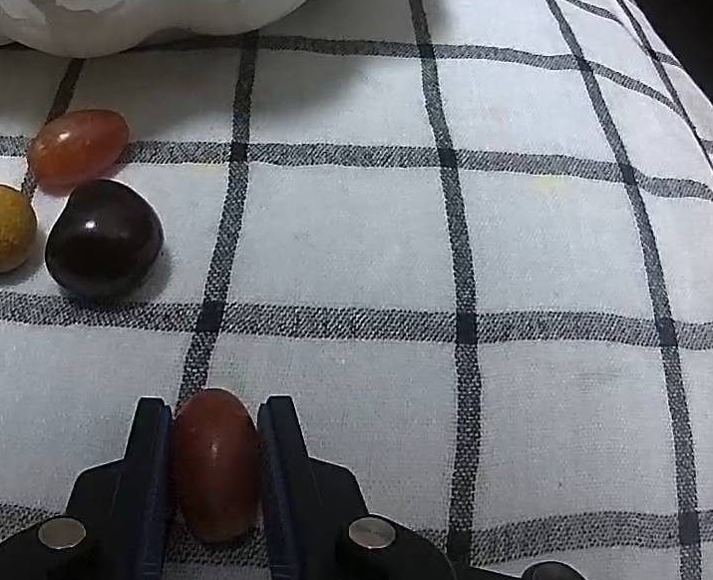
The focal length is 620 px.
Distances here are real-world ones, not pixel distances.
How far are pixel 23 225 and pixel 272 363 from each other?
6.9 cm

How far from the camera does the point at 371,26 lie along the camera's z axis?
0.211m

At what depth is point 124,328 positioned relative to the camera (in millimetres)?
136

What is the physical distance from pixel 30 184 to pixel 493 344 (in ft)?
0.436

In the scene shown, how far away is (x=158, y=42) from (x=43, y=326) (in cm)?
11.1

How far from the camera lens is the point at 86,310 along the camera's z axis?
5.38 inches

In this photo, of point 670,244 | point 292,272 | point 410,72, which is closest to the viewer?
point 292,272

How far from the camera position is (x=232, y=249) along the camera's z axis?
0.153m

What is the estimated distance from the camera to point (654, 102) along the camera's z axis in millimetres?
211

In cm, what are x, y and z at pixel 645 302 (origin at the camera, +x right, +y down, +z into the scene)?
(8.3, 0.5, 16.2)

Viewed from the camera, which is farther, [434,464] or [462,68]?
[462,68]

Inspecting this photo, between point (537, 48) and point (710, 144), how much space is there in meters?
0.084

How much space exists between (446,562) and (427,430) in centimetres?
6.3

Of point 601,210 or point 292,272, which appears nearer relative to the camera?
point 292,272

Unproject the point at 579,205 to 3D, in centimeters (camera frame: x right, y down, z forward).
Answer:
(6.9, -2.4, 17.7)

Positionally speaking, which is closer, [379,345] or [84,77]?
[379,345]

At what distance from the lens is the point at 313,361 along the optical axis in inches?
5.55

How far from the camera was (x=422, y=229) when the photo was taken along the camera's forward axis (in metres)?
0.165

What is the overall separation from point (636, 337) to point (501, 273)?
4.3cm

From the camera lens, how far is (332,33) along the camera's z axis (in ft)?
0.675

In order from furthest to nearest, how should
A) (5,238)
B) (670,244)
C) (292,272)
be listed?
1. (670,244)
2. (292,272)
3. (5,238)

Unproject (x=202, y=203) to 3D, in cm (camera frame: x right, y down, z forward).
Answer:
(-4.1, -2.3, 16.0)

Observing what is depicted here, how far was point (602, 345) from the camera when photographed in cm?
15.5
